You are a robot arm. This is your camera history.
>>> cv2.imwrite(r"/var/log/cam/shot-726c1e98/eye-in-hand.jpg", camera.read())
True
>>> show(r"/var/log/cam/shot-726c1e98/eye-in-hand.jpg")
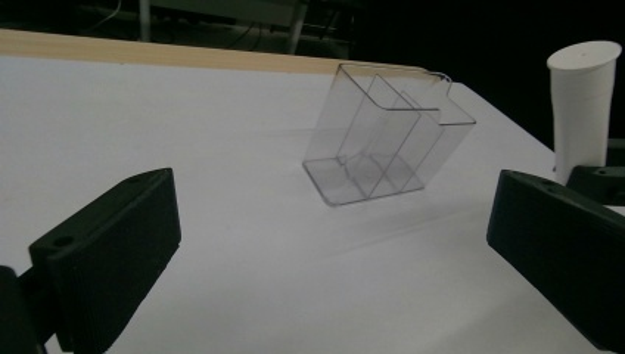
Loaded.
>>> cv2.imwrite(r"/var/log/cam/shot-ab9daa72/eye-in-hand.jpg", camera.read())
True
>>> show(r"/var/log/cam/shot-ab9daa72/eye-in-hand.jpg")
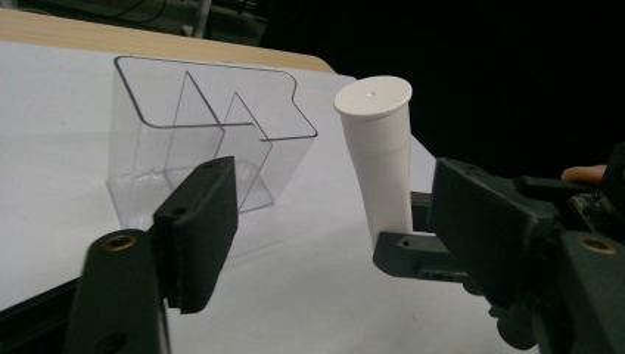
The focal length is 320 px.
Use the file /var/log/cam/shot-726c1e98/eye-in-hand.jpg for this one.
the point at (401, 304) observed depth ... 0.228 m.
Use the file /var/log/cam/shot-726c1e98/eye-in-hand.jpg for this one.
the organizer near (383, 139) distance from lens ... 0.235 m.
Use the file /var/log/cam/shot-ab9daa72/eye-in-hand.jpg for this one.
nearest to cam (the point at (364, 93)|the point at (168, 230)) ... The point at (168, 230).
